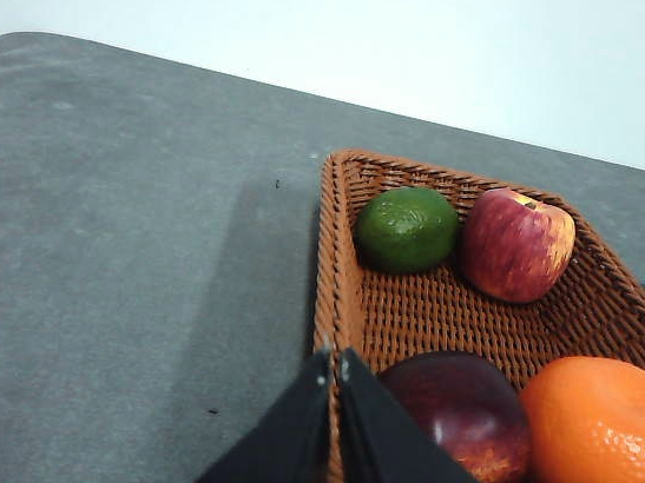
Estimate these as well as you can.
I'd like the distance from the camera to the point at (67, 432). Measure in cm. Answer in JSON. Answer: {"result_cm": 23.2}
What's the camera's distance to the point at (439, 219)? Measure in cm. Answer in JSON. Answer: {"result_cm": 34.6}
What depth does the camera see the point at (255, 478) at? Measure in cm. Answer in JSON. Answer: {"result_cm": 7.7}
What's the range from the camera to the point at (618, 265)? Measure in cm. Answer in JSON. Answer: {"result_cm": 34.0}
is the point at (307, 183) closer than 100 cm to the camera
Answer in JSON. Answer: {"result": true}
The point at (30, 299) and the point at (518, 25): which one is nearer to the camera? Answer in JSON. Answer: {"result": "point at (30, 299)"}
